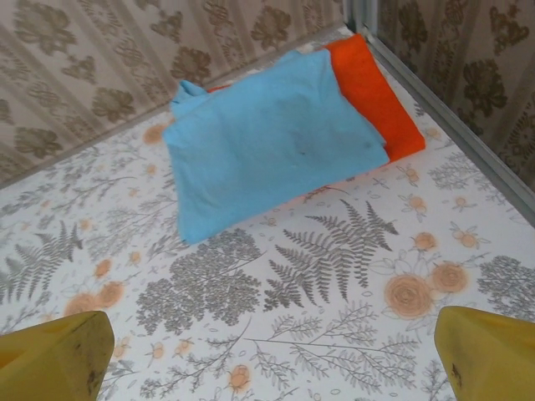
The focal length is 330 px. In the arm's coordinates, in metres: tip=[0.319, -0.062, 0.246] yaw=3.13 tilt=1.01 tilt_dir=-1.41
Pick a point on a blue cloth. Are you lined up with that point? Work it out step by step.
Blue cloth: pixel (255, 144)
Spot straight below the gripper: (341, 372)
Gap right in the picture: about -0.065 m
Gap up in the picture: about 0.234 m
Picture right, in the arm's axes = (cos(yaw), sin(yaw)) = (cos(3.13), sin(3.13)) = (-1.000, 0.012)
Picture up, in the arm's axes = (-sin(yaw), cos(yaw)) = (-0.012, -1.000)
Move = gap right * picture right + gap up * picture up = -0.065 * (-1.000, 0.012) + 0.234 * (-0.012, -1.000) = (0.062, -0.235) m
Target = tip + move = (0.319, -0.062) + (0.062, -0.235) = (0.381, -0.297) m
Distance to move = sqrt(0.062^2 + (-0.235)^2) = 0.243 m
Lined up (within 0.02 m)? 0.243 >= 0.02, so no
